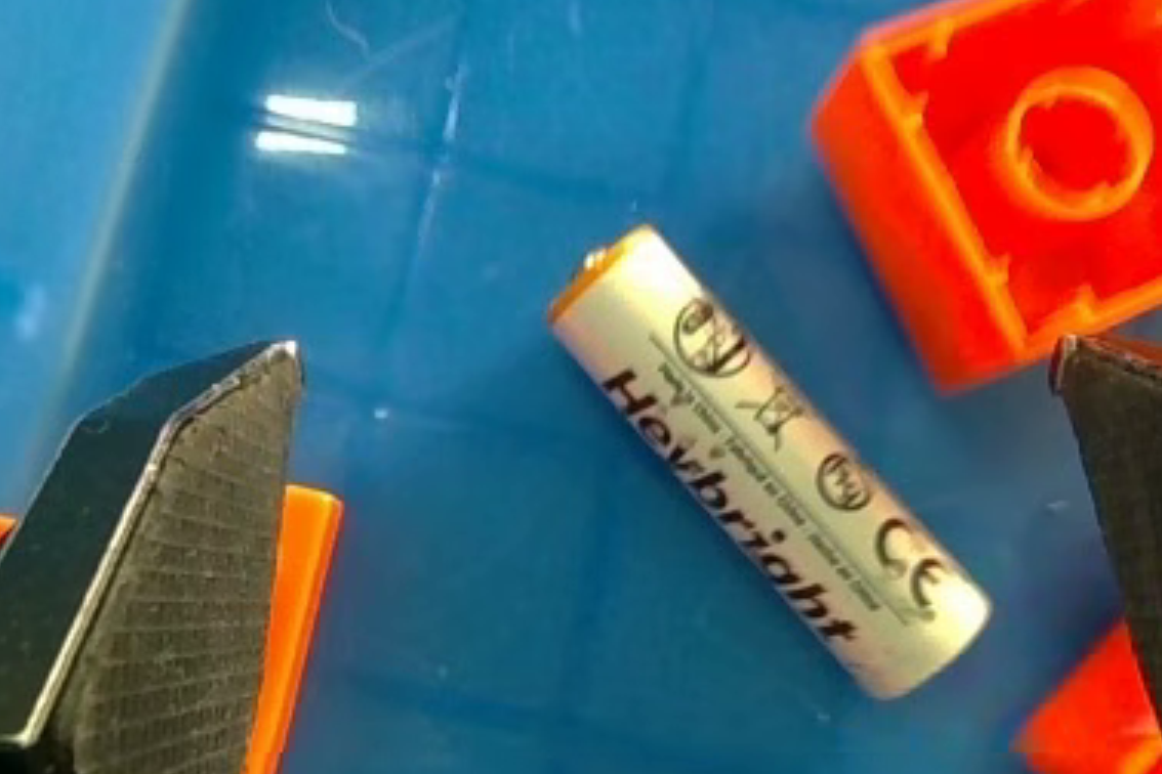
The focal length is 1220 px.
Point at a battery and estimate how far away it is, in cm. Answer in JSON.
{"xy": [770, 459], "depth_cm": 12.3}
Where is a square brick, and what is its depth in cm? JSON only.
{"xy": [1062, 145], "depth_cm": 12.8}
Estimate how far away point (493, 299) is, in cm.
14.1
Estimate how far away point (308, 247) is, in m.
0.141
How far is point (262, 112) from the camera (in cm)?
14.4
